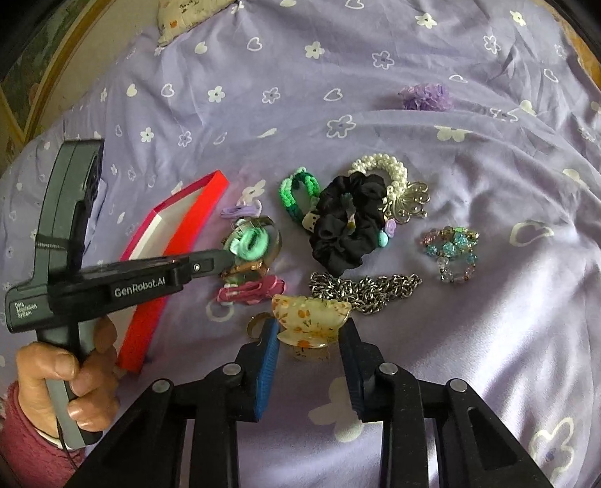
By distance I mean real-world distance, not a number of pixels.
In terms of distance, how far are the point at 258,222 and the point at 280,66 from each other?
42.0 centimetres

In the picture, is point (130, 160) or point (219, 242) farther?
point (130, 160)

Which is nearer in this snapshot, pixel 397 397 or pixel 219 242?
pixel 397 397

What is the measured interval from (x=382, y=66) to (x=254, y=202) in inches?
14.91

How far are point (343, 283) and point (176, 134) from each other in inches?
23.49

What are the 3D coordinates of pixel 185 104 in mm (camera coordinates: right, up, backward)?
(-284, 351, -471)

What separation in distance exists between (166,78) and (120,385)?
64.5 centimetres

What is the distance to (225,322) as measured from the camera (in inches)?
6.85

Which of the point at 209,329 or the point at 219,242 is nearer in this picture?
the point at 209,329

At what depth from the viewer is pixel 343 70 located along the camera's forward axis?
0.386 m

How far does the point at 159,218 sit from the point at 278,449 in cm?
46.2

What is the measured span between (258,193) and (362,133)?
14.6 cm

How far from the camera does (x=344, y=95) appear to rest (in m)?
0.362

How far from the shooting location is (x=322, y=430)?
3.20 inches

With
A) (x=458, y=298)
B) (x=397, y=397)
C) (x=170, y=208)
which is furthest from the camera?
(x=170, y=208)

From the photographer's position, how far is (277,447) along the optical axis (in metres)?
0.081

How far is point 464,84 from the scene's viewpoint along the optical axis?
0.283 meters

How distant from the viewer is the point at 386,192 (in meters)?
0.172

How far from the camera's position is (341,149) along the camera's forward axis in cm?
26.1

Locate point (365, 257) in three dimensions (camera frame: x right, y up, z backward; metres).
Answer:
(0.045, -0.009, -0.164)

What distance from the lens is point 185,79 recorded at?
17.42 inches

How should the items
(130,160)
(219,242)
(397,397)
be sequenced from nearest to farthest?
(397,397), (219,242), (130,160)

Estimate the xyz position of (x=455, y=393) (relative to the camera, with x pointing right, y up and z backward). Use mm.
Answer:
(52, -49, -56)
